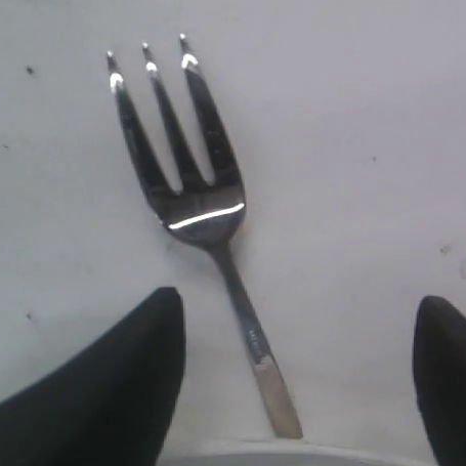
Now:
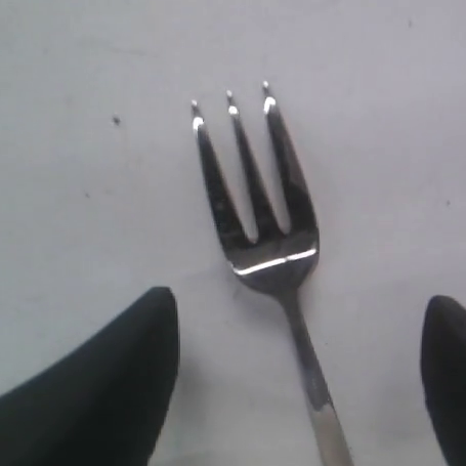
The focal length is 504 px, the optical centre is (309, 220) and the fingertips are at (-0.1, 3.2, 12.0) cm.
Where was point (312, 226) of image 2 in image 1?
[238, 183]
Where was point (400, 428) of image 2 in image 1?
[340, 376]
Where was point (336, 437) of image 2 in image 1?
[279, 389]
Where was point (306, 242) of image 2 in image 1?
[232, 196]
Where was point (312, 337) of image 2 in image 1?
[249, 293]
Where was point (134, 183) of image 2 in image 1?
[53, 135]
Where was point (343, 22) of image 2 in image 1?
out of view
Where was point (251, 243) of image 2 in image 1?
[175, 194]
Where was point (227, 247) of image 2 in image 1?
[154, 203]
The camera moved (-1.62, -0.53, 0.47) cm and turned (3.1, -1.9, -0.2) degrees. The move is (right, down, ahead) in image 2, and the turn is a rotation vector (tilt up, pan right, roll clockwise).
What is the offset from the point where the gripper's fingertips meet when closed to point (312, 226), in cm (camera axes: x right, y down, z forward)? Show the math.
In image 1: (238, 183)
Lens distortion: small
With the camera's turn undone = (238, 183) rotated by (-3.1, 1.9, 0.2) degrees = (255, 210)
Shift in x = 255 − 312 = -57 px
Pixels from centre = 255 − 309 = -54 px
Depth = (focal length × move right − pixels from centre × move ahead) / shift = (504 × (-1.62) − (-54) × 0.47) / (-57) = (-816.48 − (-25.38)) / (-57) = -791.1 / (-57) = 13.9 cm
Right of the camera = (x − centre x) × depth / focal length = (312 − 309) × 13.9 / 504 = 0.1 cm
Down from the camera = (y − centre y) × depth / focal length = (226 − 220) × 13.9 / 504 = 0.2 cm
From the fingertips = (right, down, depth) − fingertips = (0.1, 0.2, 13.9) − (-0.1, 3.2, 12.0) = (0.2, -3.0, 1.9) cm
Between the fingers? no
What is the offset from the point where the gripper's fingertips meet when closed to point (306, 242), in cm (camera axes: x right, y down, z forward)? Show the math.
In image 1: (232, 196)
Lens distortion: small
With the camera's turn undone = (232, 196) rotated by (-3.1, 1.9, 0.2) degrees = (249, 223)
Shift in x = 249 − 306 = -57 px
Pixels from centre = 249 − 309 = -60 px
Depth = (focal length × move right − pixels from centre × move ahead) / shift = (504 × (-1.62) − (-60) × 0.47) / (-57) = (-816.48 − (-28.2)) / (-57) = -788.28 / (-57) = 13.8 cm
Right of the camera = (x − centre x) × depth / focal length = (306 − 309) × 13.8 / 504 = -0.1 cm
Down from the camera = (y − centre y) × depth / focal length = (242 − 220) × 13.8 / 504 = 0.6 cm
From the fingertips = (right, down, depth) − fingertips = (-0.1, 0.6, 13.8) − (-0.1, 3.2, 12.0) = (0.0, -2.6, 1.8) cm
Between the fingers? no
